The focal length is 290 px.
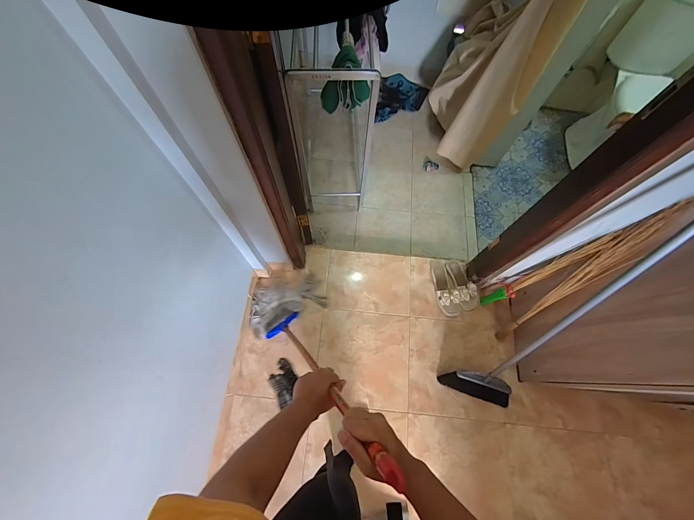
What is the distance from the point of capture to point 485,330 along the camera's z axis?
1.356 metres

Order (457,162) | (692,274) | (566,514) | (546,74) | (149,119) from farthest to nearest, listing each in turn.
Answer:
1. (457,162)
2. (546,74)
3. (566,514)
4. (692,274)
5. (149,119)

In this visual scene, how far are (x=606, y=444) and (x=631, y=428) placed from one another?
11.4 cm

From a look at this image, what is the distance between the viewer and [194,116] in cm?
63.6

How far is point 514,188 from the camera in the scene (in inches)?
69.92

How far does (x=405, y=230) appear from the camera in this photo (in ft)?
5.300

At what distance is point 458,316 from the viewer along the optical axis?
54.23 inches

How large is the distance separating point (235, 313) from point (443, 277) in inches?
37.44

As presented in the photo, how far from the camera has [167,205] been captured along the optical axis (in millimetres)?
691

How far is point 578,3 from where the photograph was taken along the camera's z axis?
97.9cm

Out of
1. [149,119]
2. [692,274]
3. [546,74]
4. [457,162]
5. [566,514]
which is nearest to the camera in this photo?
[149,119]

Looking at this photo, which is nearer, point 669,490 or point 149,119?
point 149,119

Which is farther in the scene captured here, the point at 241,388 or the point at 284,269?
the point at 284,269

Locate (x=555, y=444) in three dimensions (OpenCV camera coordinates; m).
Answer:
(0.848, 0.749, 1.196)

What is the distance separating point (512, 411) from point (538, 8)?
5.043ft

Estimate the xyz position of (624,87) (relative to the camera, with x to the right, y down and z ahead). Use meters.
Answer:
(1.491, -0.928, 1.581)

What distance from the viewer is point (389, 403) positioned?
4.037ft

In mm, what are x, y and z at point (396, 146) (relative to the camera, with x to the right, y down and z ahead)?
(307, -702, 1818)

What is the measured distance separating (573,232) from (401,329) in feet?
2.453

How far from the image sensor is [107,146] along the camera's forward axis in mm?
528

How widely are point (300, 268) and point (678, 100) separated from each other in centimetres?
126.3

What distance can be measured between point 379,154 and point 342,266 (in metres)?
0.776

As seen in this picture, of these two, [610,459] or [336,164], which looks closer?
[610,459]
